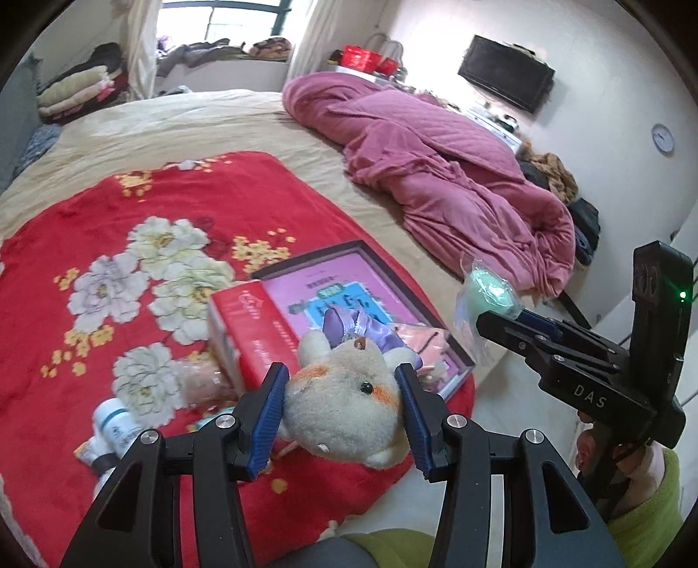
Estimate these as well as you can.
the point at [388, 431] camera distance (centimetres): 9.5
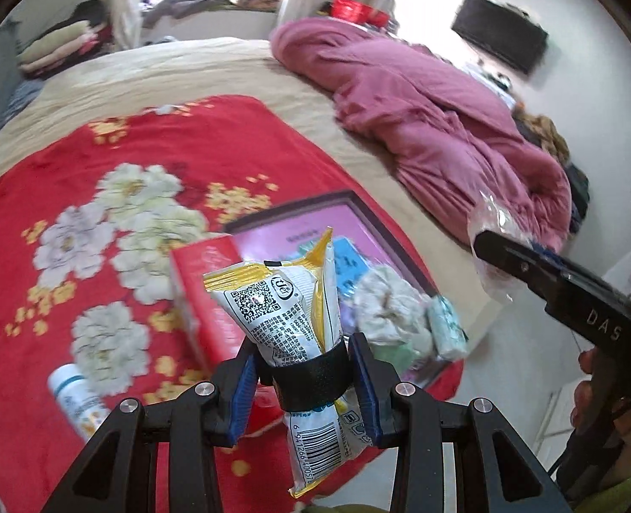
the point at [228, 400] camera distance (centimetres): 7.1
